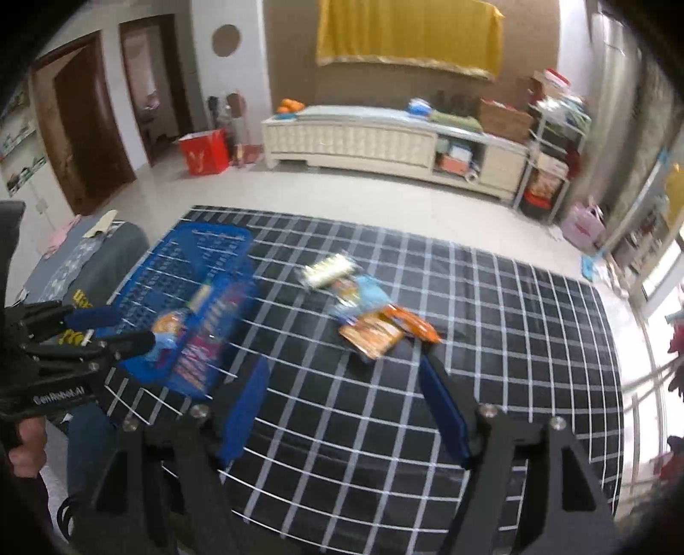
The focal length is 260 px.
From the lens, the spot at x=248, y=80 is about 145.1 centimetres away.
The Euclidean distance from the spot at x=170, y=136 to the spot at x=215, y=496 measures 443.5 centimetres.
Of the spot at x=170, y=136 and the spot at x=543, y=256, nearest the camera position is the spot at x=543, y=256.
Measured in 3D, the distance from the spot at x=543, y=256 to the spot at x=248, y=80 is 238.2 centimetres.
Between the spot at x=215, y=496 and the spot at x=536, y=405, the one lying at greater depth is the spot at x=536, y=405.
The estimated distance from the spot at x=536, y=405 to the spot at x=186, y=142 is 238.5 centimetres.
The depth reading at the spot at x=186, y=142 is 153.9 centimetres.
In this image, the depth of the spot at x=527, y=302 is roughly 42.3 centimetres.
